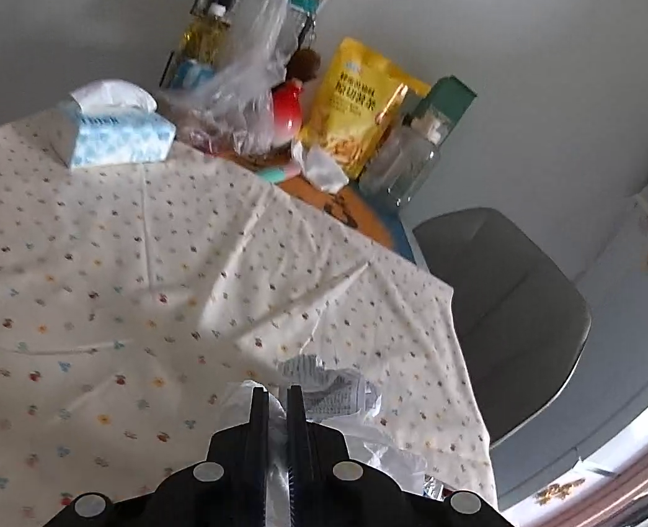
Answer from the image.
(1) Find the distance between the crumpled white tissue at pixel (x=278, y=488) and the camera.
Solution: 100 mm
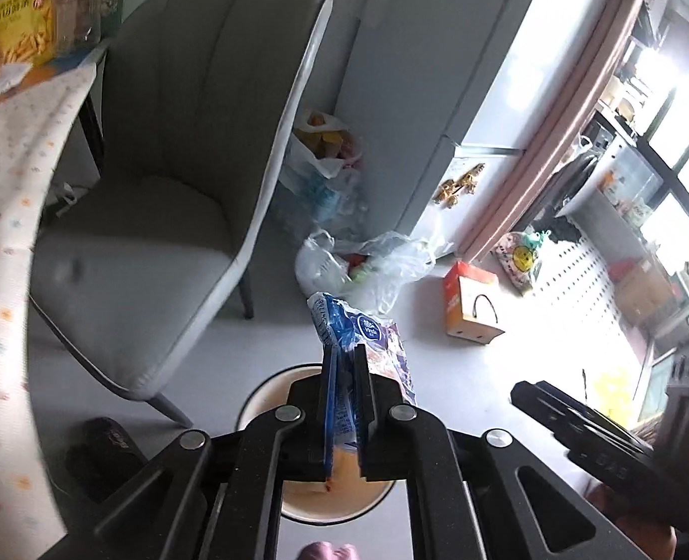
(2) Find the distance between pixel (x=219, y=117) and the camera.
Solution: 453 mm
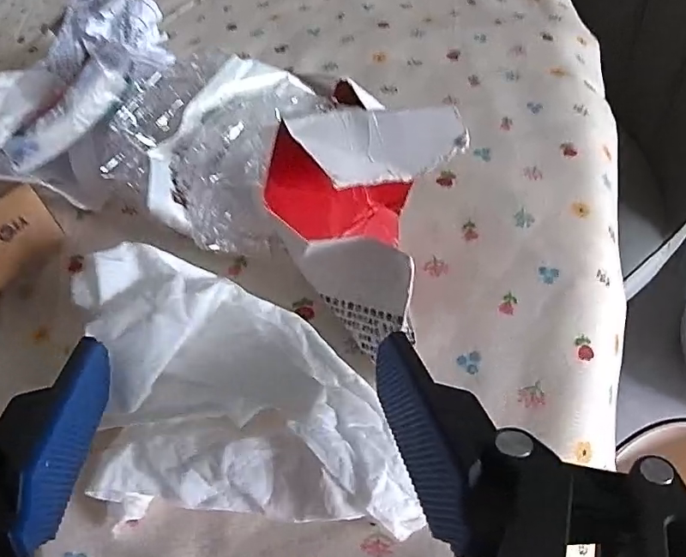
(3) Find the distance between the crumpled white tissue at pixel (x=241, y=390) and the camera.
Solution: 127 mm
